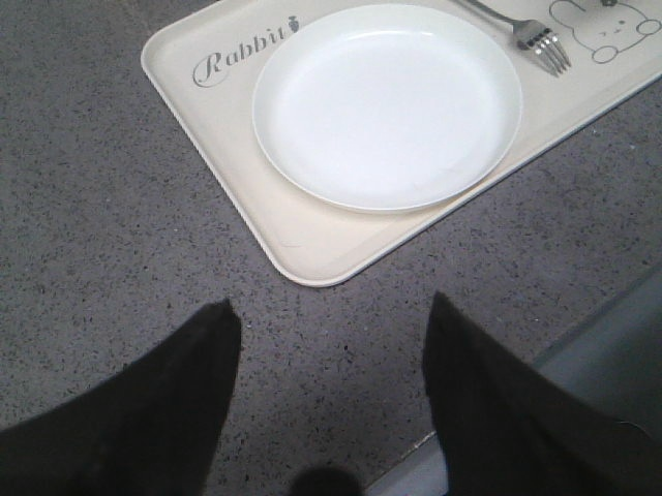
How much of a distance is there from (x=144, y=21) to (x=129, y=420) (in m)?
0.439

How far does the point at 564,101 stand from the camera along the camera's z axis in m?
0.361

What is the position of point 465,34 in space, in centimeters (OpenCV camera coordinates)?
(9.9, -14.1, 37.7)

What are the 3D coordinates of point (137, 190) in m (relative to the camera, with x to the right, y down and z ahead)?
(-0.135, -0.024, 0.354)

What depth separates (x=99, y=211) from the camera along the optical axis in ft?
1.144

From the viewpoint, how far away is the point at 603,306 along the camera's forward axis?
0.293m

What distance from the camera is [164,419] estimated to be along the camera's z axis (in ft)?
0.272

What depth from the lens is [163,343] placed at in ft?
0.316

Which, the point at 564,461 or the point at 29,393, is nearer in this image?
the point at 564,461

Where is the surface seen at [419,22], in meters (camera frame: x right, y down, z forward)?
(0.067, -0.155, 0.390)

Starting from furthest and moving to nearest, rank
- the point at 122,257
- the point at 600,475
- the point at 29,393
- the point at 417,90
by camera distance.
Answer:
the point at 417,90 → the point at 122,257 → the point at 29,393 → the point at 600,475

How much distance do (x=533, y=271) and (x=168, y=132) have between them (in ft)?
0.885

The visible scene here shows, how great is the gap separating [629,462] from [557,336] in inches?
9.51

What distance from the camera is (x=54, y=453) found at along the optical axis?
6.4cm

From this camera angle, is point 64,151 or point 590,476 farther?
point 64,151

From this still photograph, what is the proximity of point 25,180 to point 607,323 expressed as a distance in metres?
0.393

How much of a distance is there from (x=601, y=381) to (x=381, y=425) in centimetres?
11.9

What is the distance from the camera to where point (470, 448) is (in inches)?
3.69

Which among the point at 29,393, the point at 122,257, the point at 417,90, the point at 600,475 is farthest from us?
the point at 417,90

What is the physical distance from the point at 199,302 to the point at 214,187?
0.083 metres

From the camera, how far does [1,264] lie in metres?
0.335

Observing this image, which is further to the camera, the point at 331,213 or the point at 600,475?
the point at 331,213

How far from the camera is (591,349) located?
0.280 m
